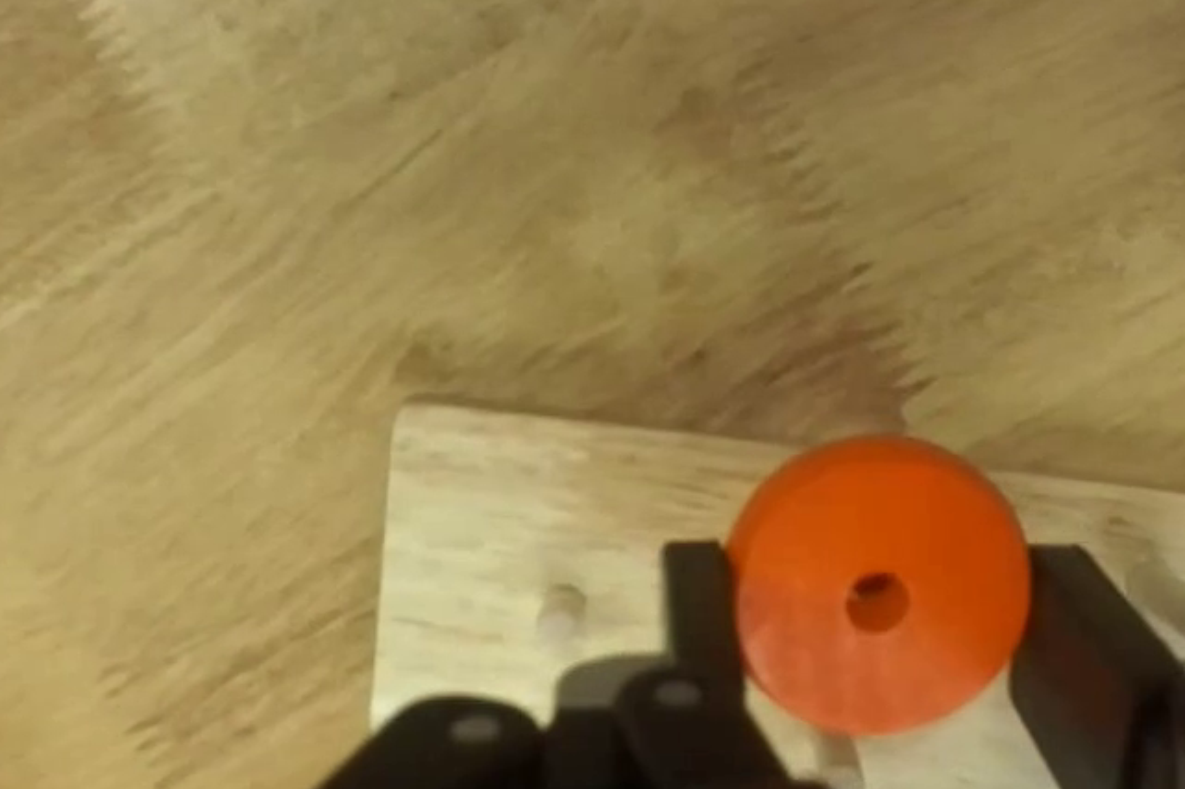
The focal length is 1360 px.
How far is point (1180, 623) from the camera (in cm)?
19.5
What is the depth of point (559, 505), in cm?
20.1
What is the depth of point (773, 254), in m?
0.197
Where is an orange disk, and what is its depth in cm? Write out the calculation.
Location: (880, 558)
Endpoints: (865, 438), (899, 731)
Apparent size = √((899 - 865)² + (731 - 438)²) = 295 px
Actual size ≈ 3.6 cm
Depth = focal length × actual size / apparent size = 1360 × 3.6 / 295 = 16.6 cm
